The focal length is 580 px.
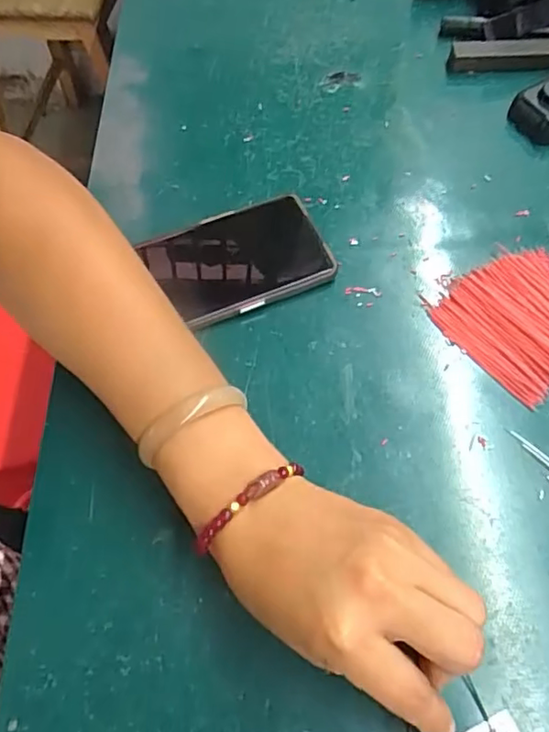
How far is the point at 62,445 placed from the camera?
31.6 cm

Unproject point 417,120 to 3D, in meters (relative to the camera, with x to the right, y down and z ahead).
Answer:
(0.114, -0.196, 0.448)

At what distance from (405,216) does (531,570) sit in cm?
23.9

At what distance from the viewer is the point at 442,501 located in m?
0.32

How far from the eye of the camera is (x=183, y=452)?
279 millimetres

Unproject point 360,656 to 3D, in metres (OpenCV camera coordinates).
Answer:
(0.033, 0.109, 0.224)

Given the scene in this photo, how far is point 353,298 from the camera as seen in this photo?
379 millimetres

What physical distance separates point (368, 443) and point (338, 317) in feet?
0.28

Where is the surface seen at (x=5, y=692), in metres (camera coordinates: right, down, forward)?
(-0.125, 0.151, 0.280)

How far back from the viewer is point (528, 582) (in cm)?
29.9

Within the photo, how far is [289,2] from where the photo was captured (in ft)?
1.76

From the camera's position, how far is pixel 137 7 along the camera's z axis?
23.16 inches

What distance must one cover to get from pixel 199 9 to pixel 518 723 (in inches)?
24.62

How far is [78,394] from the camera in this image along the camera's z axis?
315 mm

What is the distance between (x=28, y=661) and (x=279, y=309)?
0.24 m

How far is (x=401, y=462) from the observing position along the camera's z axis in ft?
1.08
